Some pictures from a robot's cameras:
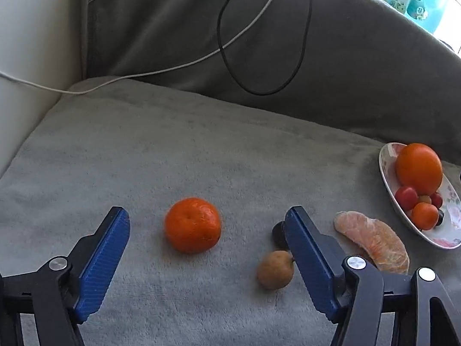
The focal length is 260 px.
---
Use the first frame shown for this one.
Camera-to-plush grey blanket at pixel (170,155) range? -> 24.8 cm
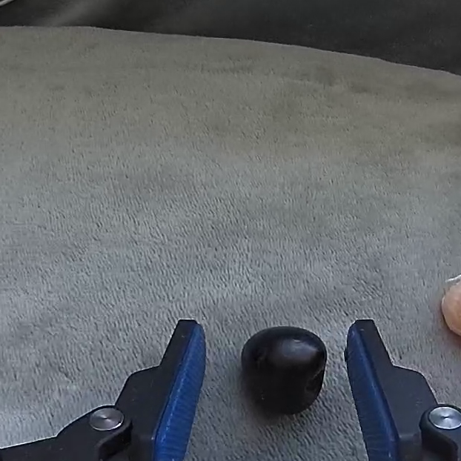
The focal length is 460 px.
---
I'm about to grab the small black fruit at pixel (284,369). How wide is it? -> 2.2 cm
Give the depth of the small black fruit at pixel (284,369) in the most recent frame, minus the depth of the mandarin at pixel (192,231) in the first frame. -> -5.7 cm
